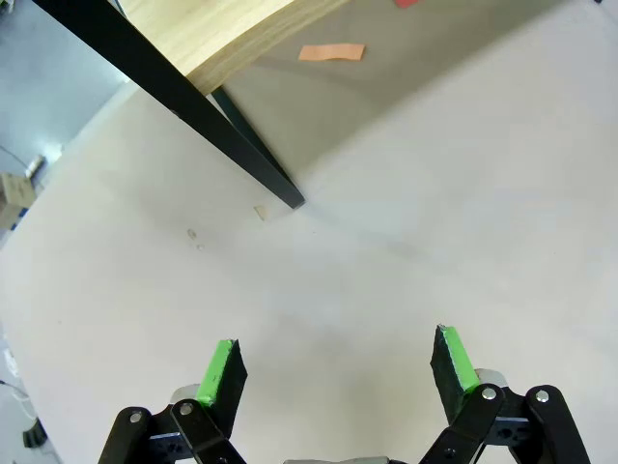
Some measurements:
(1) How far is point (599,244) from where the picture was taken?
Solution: 20.2 centimeters.
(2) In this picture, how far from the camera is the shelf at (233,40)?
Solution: 9.4 centimeters.
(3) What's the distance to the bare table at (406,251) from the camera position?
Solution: 23.2 centimeters.
